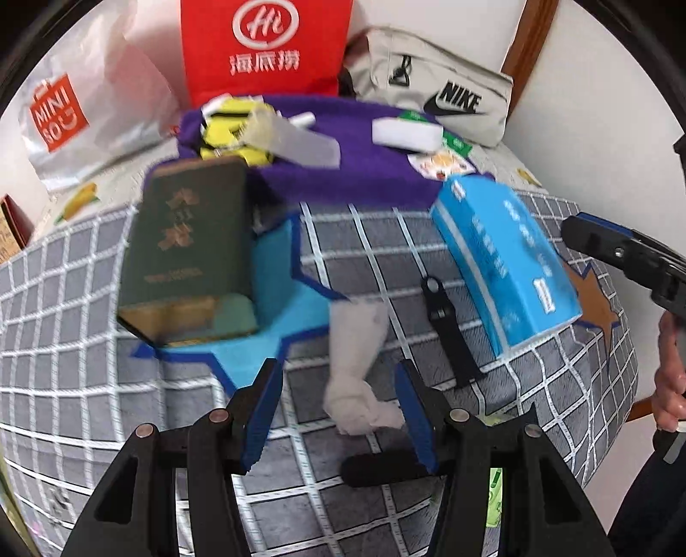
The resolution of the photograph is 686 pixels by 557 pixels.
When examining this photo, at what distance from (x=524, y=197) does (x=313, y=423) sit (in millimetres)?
399

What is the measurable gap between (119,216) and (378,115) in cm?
35.9

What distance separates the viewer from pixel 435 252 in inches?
8.93

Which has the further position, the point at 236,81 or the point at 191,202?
the point at 236,81

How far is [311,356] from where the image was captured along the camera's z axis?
164 millimetres

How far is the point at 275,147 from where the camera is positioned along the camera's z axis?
0.219 metres

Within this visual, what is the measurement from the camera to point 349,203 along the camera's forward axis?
0.230 metres

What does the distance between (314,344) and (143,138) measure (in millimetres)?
348

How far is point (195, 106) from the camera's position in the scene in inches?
10.61

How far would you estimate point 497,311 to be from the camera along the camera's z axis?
175mm

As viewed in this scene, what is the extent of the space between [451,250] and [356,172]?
11.1 centimetres

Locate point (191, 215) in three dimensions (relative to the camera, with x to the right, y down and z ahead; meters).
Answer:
(-0.084, -0.047, 0.128)

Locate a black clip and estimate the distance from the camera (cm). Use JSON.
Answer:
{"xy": [448, 330], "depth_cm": 18.9}

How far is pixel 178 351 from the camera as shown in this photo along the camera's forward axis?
0.498ft

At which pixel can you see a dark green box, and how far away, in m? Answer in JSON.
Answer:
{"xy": [189, 253], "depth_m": 0.117}

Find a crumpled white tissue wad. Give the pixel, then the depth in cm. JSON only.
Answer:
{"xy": [358, 364], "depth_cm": 16.0}

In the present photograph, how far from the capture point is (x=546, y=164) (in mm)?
443

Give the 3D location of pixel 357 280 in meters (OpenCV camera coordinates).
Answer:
(0.014, -0.013, 0.197)

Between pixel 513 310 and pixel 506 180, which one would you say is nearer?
pixel 513 310

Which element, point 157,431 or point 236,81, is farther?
point 236,81

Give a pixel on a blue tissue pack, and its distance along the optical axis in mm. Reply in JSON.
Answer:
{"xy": [506, 262], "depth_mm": 162}
